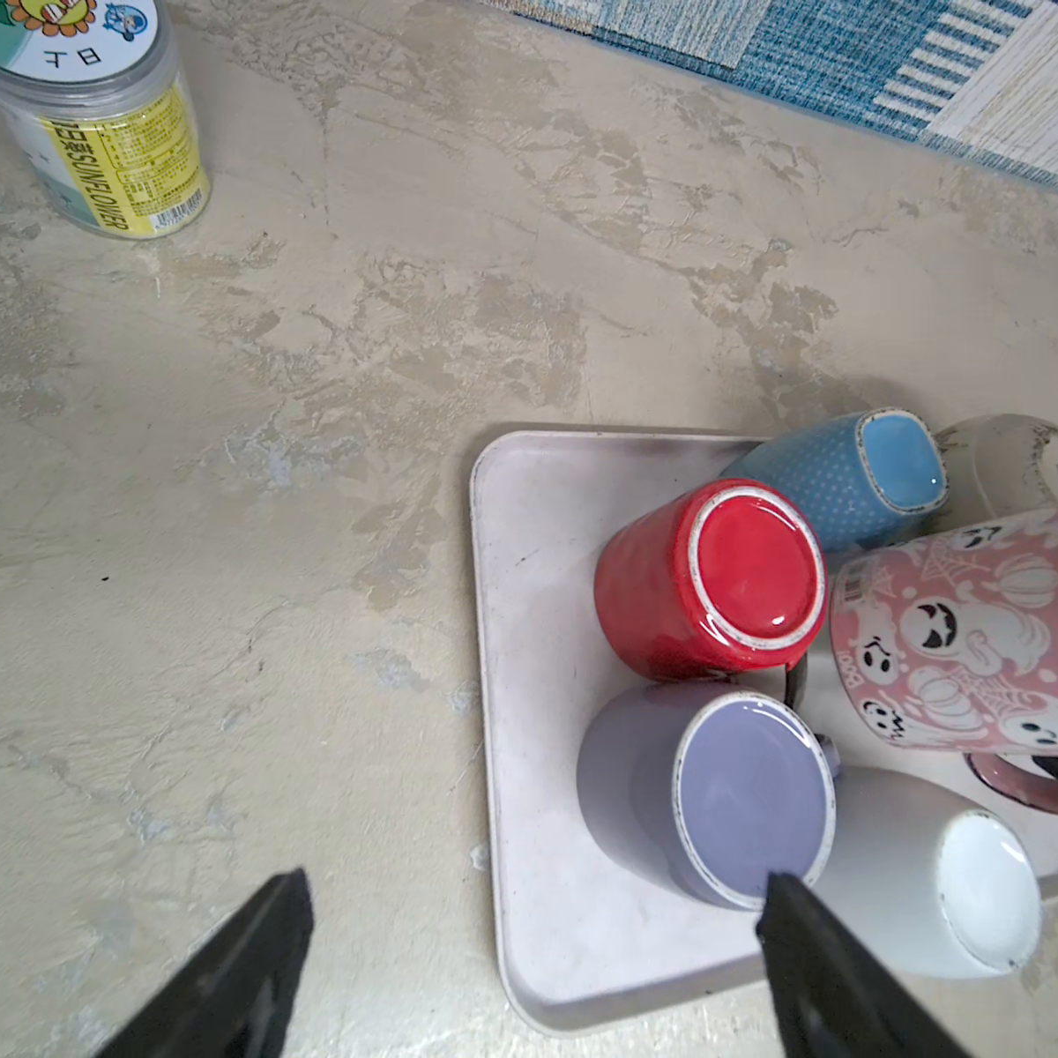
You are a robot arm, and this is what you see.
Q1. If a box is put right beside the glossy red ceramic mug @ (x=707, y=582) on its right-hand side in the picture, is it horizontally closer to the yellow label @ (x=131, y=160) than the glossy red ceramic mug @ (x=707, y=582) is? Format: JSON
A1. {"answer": "no"}

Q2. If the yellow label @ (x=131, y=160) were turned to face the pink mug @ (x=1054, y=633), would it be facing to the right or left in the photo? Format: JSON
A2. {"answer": "right"}

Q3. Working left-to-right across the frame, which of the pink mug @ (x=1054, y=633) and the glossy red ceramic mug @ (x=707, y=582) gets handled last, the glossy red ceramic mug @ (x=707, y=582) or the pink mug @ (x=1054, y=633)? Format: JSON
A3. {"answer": "the pink mug"}

